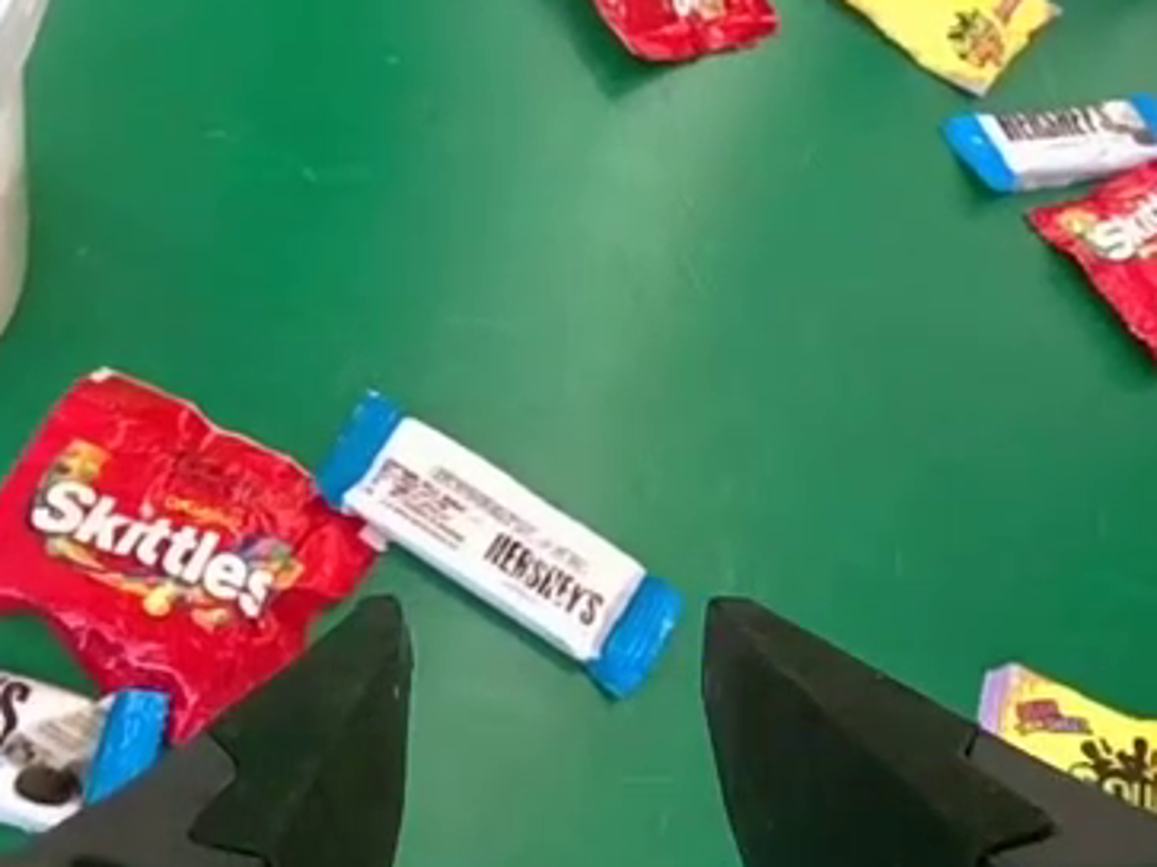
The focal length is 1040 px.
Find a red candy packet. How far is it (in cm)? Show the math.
Pixel: (160, 537)
Endpoints: (93, 678), (227, 435)
Apparent span = √((227 - 93)² + (678 - 435)²) = 277 px
True span ≈ 6.5 cm
Distance from the camera = focal length · true span / apparent span = 1040 · 6.5 / 277 = 24.4 cm
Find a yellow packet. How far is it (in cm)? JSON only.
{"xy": [954, 4], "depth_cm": 38.1}
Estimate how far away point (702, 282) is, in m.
0.310
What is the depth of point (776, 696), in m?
0.086
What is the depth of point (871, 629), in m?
0.273
